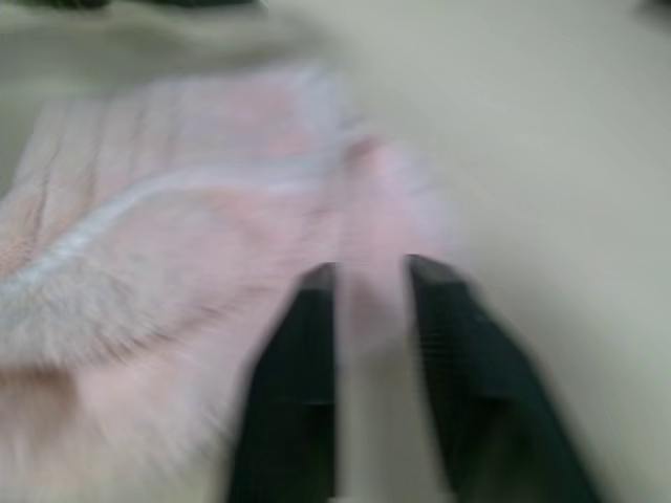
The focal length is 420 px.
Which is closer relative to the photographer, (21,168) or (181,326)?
(181,326)

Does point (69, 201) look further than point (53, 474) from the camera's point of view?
Yes

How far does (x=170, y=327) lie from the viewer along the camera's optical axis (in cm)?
10.2

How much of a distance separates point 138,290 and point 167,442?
0.125 feet

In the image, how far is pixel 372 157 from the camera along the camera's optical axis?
0.514 ft

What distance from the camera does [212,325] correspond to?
103mm

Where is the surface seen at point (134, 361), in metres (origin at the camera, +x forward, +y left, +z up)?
(0.100, 0.047, -0.027)

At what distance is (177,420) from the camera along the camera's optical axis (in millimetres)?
94

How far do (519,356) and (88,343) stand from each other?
0.316 ft

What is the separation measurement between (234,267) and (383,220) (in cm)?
5.1

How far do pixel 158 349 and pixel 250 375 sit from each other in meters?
0.04

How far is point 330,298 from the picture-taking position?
80mm

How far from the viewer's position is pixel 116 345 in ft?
0.33

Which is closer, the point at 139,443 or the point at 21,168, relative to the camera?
the point at 139,443

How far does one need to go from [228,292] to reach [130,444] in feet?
0.13

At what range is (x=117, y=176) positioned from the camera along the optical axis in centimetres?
14.0

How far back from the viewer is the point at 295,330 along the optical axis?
7.2 centimetres

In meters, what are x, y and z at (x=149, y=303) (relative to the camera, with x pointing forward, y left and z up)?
(0.105, 0.046, -0.013)

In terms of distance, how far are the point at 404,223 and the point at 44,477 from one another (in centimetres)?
11.4

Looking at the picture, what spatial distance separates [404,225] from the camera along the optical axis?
13.5cm

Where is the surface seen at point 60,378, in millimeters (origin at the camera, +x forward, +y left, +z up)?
(98, 65, -31)
